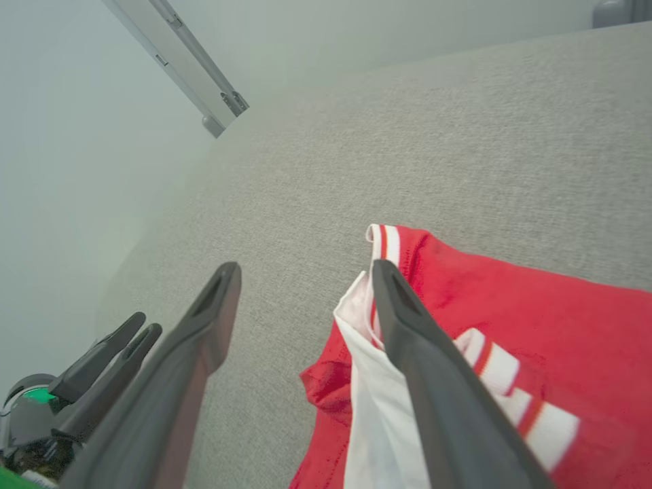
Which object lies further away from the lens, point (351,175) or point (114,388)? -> That would be point (351,175).
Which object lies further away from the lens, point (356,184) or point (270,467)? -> That would be point (356,184).
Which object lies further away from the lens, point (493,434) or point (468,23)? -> That would be point (468,23).
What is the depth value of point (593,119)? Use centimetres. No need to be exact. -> Approximately 23 cm.
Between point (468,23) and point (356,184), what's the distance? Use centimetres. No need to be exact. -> Just about 52 cm.
